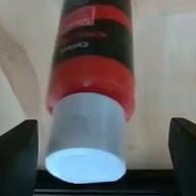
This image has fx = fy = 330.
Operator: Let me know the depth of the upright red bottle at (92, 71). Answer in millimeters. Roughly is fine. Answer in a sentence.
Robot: From the viewpoint of this photo, the upright red bottle at (92, 71) is 121 mm away.
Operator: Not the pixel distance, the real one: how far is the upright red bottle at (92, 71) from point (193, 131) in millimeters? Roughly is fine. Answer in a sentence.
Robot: The segment joining the upright red bottle at (92, 71) and point (193, 131) has a length of 42 mm.
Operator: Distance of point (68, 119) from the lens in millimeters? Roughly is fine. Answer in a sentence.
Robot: The distance between the lens and point (68, 119) is 113 mm.
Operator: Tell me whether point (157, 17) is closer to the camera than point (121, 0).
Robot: nope
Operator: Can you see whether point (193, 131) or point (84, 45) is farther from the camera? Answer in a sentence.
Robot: For point (193, 131) versus point (84, 45), the deeper object is point (84, 45).
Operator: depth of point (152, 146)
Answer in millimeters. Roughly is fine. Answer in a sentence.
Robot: Relative to the camera, point (152, 146) sits at a depth of 295 mm.
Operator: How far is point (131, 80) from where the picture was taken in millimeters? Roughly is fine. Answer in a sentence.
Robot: The scene depth at point (131, 80) is 131 mm.
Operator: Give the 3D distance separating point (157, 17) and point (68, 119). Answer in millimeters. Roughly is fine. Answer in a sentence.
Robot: Point (157, 17) and point (68, 119) sit about 97 mm from each other.
